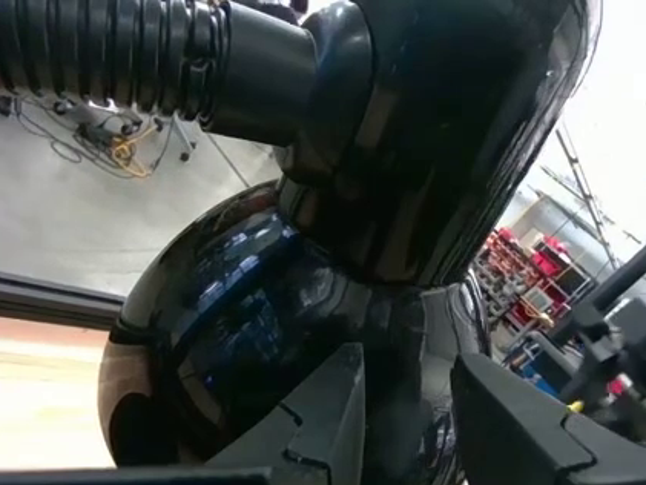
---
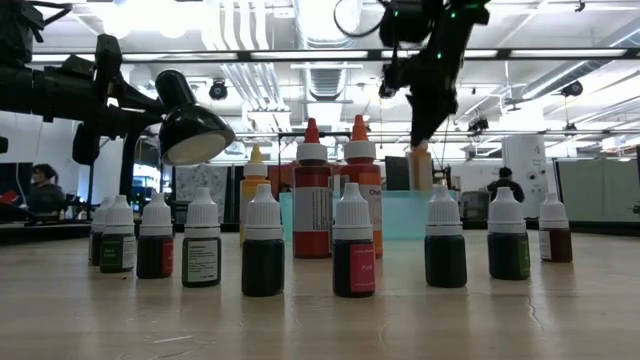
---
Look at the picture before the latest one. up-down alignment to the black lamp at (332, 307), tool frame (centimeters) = up by 1
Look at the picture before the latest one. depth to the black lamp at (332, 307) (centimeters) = 11
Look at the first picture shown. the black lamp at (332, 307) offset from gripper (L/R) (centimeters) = left by 2
